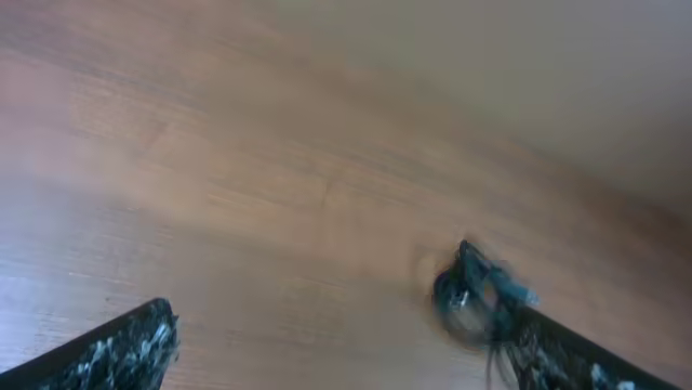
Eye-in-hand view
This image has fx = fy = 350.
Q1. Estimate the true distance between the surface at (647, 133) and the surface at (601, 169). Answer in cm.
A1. Approximately 10.2 centimetres.

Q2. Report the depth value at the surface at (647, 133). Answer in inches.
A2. It's 26.3 inches away.

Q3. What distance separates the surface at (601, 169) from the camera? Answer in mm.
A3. Estimated at 741 millimetres.

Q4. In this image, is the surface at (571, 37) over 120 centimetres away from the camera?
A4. no

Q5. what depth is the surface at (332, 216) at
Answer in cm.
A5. Roughly 34.5 centimetres.

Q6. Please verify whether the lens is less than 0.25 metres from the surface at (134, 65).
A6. no

